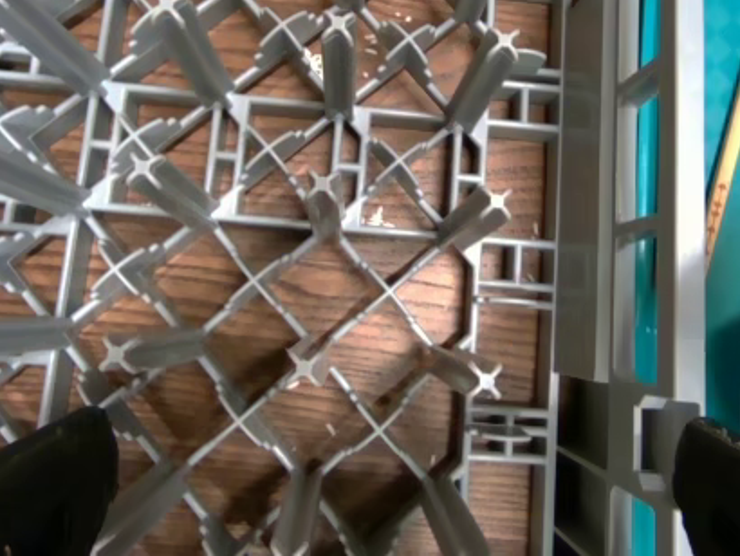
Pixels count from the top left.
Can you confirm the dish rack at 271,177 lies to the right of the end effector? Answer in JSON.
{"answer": false}
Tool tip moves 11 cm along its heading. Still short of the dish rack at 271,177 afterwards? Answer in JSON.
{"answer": true}
